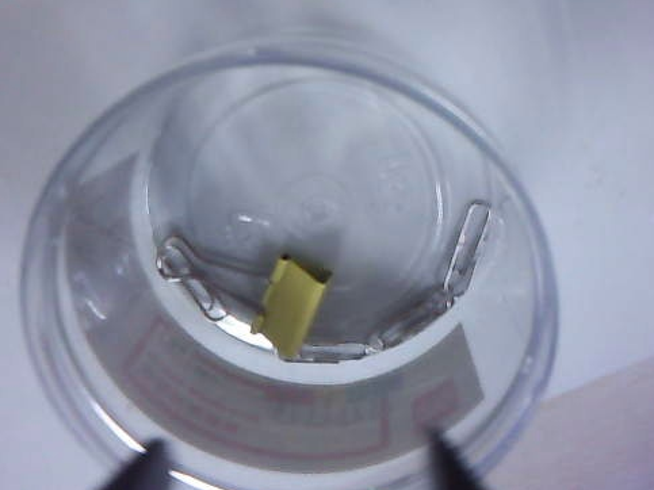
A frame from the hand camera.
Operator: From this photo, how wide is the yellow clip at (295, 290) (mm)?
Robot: about 16 mm
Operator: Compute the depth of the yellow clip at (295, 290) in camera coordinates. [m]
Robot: about 0.17 m
